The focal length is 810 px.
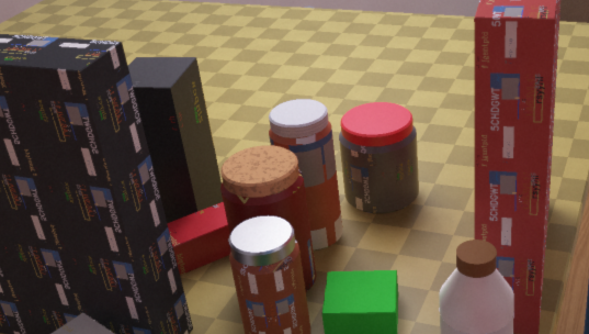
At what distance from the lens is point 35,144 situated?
641 mm

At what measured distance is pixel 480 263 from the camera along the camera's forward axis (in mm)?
584

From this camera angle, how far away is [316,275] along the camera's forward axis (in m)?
0.82

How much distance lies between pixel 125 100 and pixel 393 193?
13.71 inches

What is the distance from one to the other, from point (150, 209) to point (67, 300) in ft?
0.41

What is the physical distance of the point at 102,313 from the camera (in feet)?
2.37

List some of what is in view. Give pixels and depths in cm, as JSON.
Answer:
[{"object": "box", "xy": [361, 303], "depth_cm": 72.8}, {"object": "bottle", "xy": [476, 329], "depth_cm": 59.8}, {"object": "jar", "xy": [316, 163], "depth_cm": 79.5}]

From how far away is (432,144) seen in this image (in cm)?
101.4

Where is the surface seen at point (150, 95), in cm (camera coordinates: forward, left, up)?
(81.6, 14.2, 7.1)

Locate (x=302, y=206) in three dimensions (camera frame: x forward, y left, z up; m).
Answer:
(0.749, -0.007, -0.036)

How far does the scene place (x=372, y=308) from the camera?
72.1 centimetres

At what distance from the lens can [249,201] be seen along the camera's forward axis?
724 mm

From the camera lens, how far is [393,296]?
731 mm

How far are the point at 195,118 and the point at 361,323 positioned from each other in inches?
11.46
